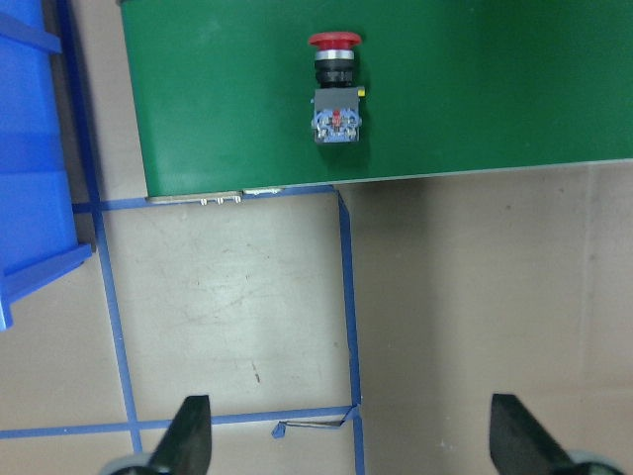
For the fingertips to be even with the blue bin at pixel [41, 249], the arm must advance twenty-three centimetres.
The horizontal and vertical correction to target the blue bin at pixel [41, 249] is twenty-five centimetres to the left and two centimetres up.
